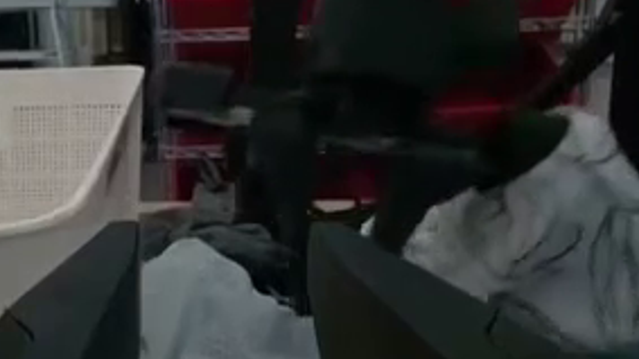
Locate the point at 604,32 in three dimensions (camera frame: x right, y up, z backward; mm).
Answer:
(263, 141, -750)

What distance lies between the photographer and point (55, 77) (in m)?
0.466

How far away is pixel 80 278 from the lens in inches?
3.22

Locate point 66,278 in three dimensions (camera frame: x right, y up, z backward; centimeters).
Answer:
(-2.9, -1.2, -8.1)

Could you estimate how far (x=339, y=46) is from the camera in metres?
0.309

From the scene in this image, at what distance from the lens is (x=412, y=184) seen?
1.068 feet

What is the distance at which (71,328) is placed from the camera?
6.9 centimetres

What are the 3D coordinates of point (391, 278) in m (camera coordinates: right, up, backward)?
(0.008, -0.012, -0.090)

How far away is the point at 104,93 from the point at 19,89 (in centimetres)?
6.0

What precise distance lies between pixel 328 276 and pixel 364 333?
0.012 meters

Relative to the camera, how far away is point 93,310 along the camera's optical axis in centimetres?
7.4

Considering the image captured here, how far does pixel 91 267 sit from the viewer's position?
85 mm

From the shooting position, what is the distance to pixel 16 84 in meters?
0.465

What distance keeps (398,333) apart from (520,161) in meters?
0.302

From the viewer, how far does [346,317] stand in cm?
9.5
